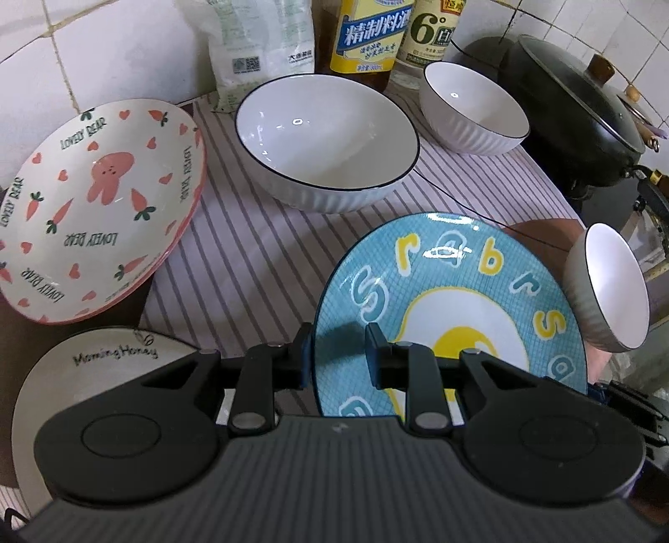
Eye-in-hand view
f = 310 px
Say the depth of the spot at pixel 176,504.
3.5 centimeters
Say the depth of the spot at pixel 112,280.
16.5 centimeters
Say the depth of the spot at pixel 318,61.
26.9 centimeters
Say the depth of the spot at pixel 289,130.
21.7 centimeters
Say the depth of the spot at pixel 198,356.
9.0 centimeters
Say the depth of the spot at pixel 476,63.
40.7 centimeters
